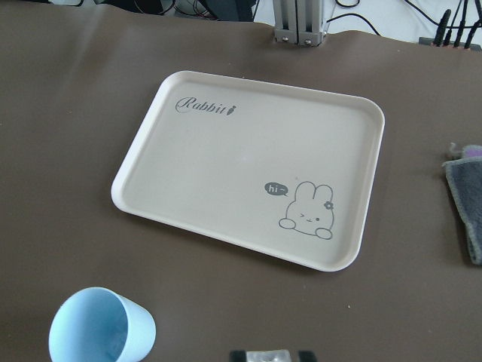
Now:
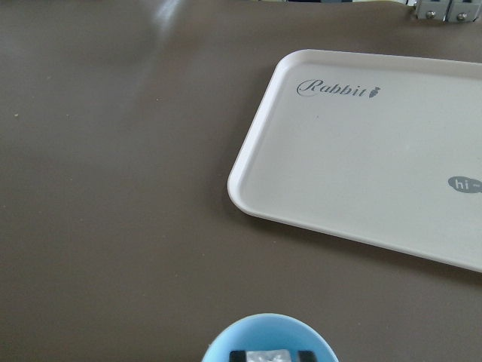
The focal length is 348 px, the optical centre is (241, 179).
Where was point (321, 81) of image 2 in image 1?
[194, 99]
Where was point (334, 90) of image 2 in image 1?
[203, 107]
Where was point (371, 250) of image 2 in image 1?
[204, 237]
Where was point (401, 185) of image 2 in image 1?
[233, 188]
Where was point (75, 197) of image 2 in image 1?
[4, 196]
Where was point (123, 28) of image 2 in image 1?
[46, 39]
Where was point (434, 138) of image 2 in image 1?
[263, 151]
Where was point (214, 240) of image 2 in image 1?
[101, 230]
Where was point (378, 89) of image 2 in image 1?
[234, 107]
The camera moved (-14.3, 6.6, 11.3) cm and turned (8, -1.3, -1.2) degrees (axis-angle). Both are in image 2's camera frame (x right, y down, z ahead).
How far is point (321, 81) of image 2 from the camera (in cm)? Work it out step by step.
Same point in image 1: (194, 99)
Lens distortion: small
With the camera's turn undone = (194, 99) rotated by (-8, 1.3, 1.2) degrees = (204, 148)
Disparity in x = 204 - 321 = -117 px
Pixels from centre = 204 - 241 = -37 px
Depth = (focal length × move right - pixels from centre × move ahead) / disparity = (348 × (-14.3) - (-37) × 11.3) / (-117) = (-4976.4 - (-418.1)) / (-117) = -4558.3 / (-117) = 39.0 cm
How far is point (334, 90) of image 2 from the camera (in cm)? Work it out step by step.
Same point in image 1: (203, 107)
Lens distortion: small
With the camera's turn undone = (203, 107) rotated by (-8, 1.3, 1.2) degrees = (213, 156)
Disparity in x = 213 - 334 = -121 px
Pixels from centre = 213 - 241 = -28 px
Depth = (focal length × move right - pixels from centre × move ahead) / disparity = (348 × (-14.3) - (-28) × 11.3) / (-121) = (-4976.4 - (-316.4)) / (-121) = -4660 / (-121) = 38.5 cm
